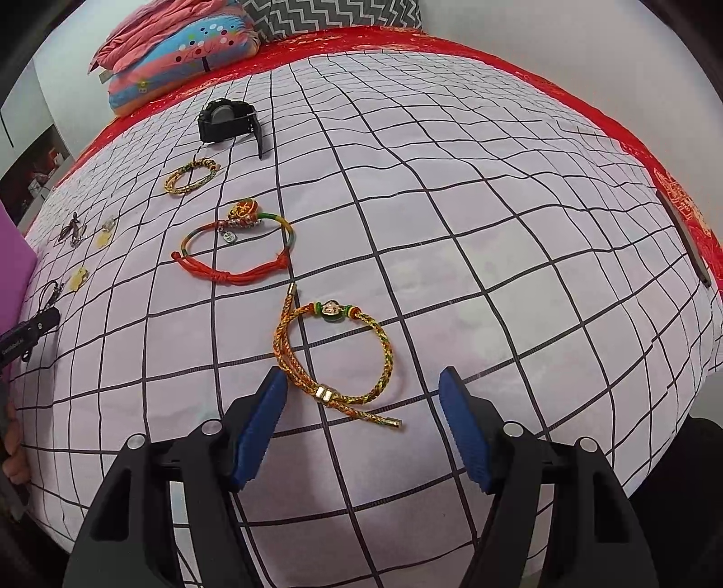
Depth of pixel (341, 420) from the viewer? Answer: ~10.7cm
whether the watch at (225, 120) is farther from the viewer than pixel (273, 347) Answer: yes
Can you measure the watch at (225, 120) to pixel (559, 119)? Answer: ~44.9cm
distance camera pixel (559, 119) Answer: ~25.8cm
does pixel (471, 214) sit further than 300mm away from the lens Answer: no
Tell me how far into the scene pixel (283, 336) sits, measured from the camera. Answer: ~12.6cm
